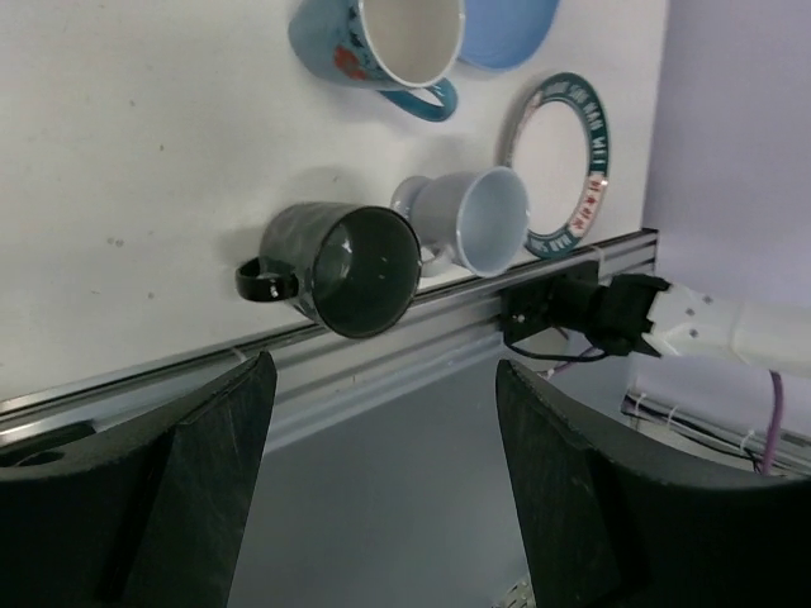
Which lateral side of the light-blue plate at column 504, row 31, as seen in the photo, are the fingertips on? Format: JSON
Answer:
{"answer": "left"}
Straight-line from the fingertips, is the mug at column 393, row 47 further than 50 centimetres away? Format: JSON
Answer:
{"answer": false}
